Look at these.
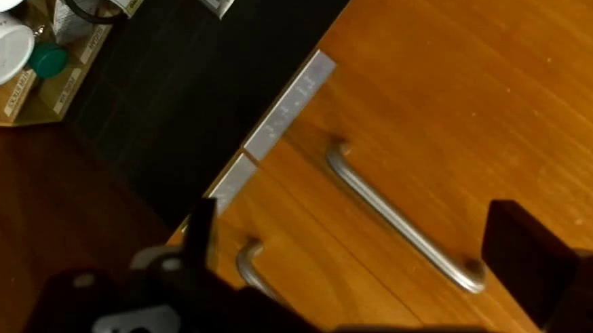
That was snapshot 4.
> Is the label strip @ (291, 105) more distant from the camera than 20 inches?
nope
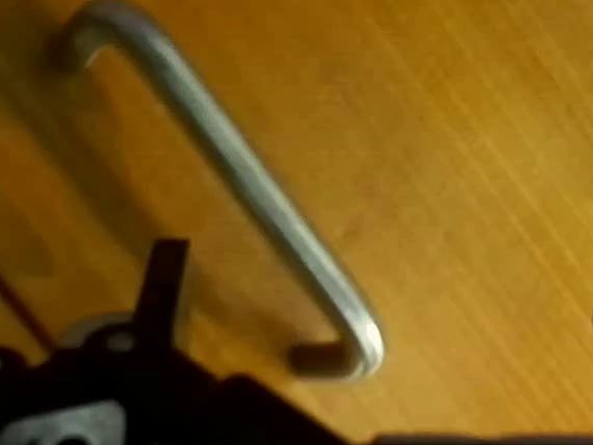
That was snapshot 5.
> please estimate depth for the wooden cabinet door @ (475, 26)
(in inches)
10.0 inches
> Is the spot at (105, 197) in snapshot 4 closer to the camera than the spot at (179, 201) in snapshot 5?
nope
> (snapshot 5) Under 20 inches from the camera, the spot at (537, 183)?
yep
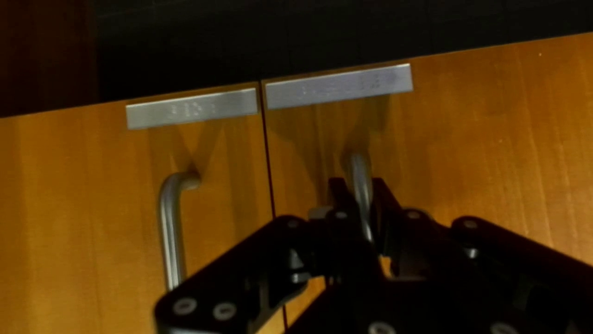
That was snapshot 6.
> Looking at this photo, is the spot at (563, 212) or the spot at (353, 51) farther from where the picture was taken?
the spot at (353, 51)
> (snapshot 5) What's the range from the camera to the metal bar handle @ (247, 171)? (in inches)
5.9 inches
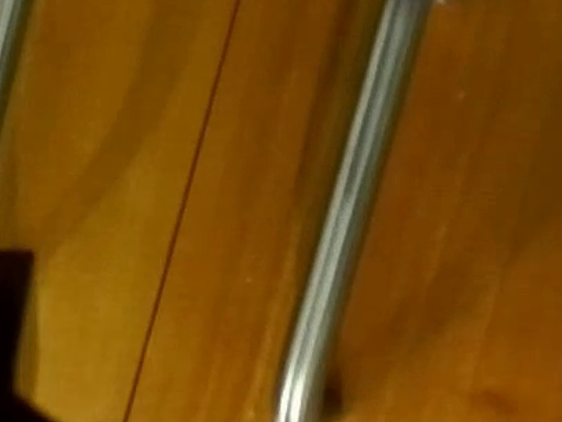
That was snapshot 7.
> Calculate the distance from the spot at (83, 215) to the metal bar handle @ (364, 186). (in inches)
3.4 inches
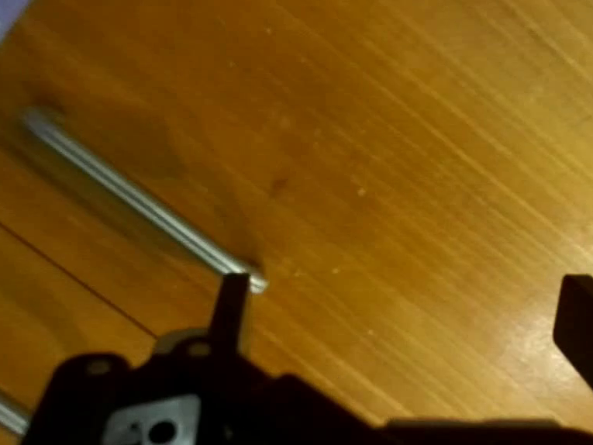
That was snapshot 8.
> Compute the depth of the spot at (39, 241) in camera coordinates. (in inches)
8.6 inches
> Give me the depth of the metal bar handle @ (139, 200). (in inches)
8.6 inches
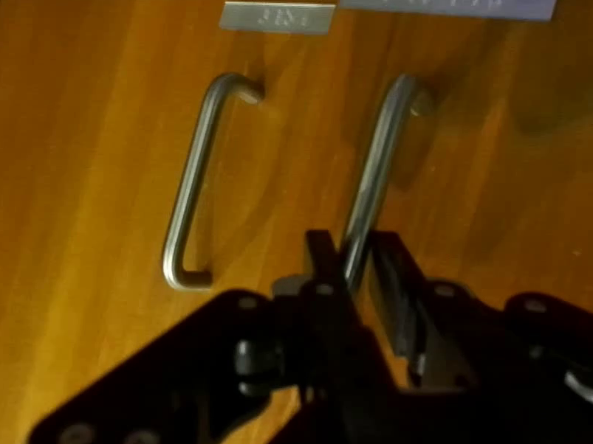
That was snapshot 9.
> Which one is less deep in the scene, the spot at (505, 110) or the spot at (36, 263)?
the spot at (505, 110)
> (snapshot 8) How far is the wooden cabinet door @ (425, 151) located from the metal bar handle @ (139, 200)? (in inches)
4.5 inches
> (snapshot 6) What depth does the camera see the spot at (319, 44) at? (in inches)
18.8 inches
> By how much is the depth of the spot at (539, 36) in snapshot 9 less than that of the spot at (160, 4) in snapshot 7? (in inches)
1.6 inches
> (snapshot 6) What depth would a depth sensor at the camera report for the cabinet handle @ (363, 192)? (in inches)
5.7 inches
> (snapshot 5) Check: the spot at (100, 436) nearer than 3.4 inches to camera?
nope
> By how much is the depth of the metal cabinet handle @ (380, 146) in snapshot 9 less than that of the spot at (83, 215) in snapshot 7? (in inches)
2.3 inches
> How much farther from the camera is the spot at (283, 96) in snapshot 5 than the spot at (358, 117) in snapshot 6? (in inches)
1.2 inches
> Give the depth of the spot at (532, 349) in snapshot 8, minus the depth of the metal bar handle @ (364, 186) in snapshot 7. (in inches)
1.5 inches
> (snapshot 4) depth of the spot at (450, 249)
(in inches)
10.9 inches
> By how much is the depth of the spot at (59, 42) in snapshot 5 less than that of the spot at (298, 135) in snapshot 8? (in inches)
2.0 inches
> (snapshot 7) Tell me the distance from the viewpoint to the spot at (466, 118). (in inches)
8.7 inches
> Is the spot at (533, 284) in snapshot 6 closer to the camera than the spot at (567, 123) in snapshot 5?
yep
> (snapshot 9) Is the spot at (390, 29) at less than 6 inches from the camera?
nope
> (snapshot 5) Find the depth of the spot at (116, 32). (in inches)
5.9 inches
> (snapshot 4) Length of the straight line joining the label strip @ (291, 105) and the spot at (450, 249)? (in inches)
4.7 inches
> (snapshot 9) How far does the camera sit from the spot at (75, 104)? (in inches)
13.0 inches
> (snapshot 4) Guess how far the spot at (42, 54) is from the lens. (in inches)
21.8 inches
